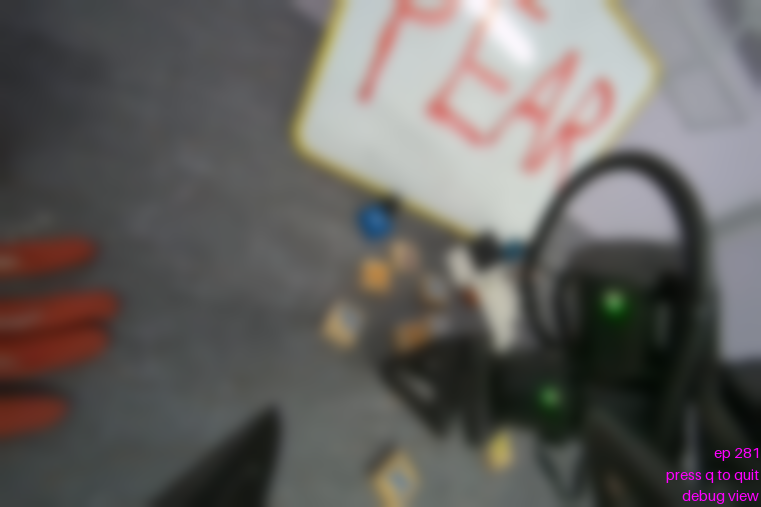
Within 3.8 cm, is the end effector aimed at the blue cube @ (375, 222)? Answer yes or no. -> no
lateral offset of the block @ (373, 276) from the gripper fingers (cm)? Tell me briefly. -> My estimate is 5.0 cm left.
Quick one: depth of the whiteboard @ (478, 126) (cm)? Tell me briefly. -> I'd say 36.0 cm.
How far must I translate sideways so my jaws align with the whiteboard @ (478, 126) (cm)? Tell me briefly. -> Close to 6.7 cm right.
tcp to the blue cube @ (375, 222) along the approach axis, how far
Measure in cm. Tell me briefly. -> Something like 27.1 cm.
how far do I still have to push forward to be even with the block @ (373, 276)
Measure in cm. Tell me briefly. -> Estimated 21.8 cm.
